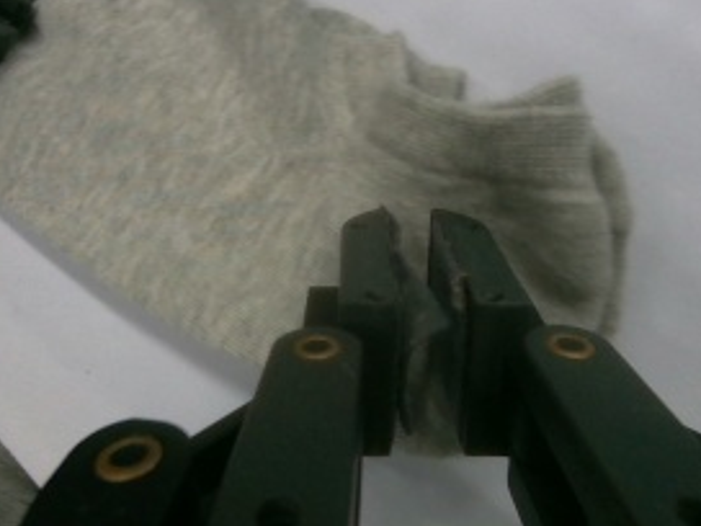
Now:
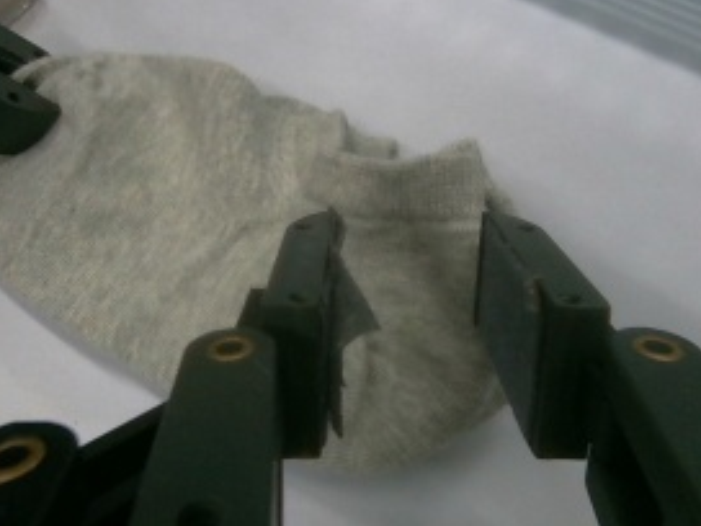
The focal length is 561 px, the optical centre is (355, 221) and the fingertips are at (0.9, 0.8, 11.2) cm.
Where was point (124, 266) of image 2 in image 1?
[144, 193]
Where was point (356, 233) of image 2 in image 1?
[428, 188]
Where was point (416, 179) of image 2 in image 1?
[512, 136]
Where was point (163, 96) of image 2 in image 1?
out of view
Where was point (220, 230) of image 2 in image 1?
[263, 164]
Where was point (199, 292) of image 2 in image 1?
[239, 236]
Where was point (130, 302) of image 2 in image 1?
[154, 238]
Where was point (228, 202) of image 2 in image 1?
[273, 132]
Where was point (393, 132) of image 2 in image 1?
[461, 61]
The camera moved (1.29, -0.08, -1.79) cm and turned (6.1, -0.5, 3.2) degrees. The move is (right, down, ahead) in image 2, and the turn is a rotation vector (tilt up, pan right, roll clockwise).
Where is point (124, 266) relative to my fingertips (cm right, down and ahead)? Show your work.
In image 1: (144, 193)
Lens distortion: small
Corrected for the turn = (144, 193) rotated by (-6.1, 0.5, -3.2) degrees = (150, 264)
Shift in x = 150 − 124 = 26 px
Pixels from centre = 150 − 355 = -205 px
Depth = (focal length × move right − pixels from centre × move ahead) ÷ shift = (561 × 1.29 − (-205) × (-1.79)) ÷ 26 = (723.69 − 366.95) ÷ 26 = 356.74 ÷ 26 = 13.7 cm
Right of the camera = (x − centre x) × depth ÷ focal length = (124 − 355) × 13.7 ÷ 561 = -5.6 cm
Down from the camera = (y − centre y) × depth ÷ focal length = (266 − 221) × 13.7 ÷ 561 = 1.1 cm
From the fingertips = (right, down, depth) − fingertips = (-5.6, 1.1, 13.7) − (0.9, 0.8, 11.2) = (-6.5, 0.3, 2.5) cm
Would closing now pinch that exact spot? no
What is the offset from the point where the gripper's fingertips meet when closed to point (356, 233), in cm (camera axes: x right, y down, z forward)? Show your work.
In image 1: (428, 188)
Lens distortion: small
Corrected for the turn = (428, 188) rotated by (-6.1, 0.5, -3.2) degrees = (433, 244)
Shift in x = 433 − 356 = 77 px
Pixels from centre = 433 − 355 = 78 px
Depth = (focal length × move right − pixels from centre × move ahead) ÷ shift = (561 × 1.29 − 78 × (-1.79)) ÷ 77 = (723.69 − (-139.62)) ÷ 77 = 863.31 ÷ 77 = 11.2 cm
Right of the camera = (x − centre x) × depth ÷ focal length = (356 − 355) × 11.2 ÷ 561 = 0.0 cm
Down from the camera = (y − centre y) × depth ÷ focal length = (233 − 221) × 11.2 ÷ 561 = 0.2 cm
From the fingertips = (right, down, depth) − fingertips = (0.0, 0.2, 11.2) − (0.9, 0.8, 11.2) = (-0.9, -0.6, 0.0) cm
Would closing now pinch that exact spot? yes
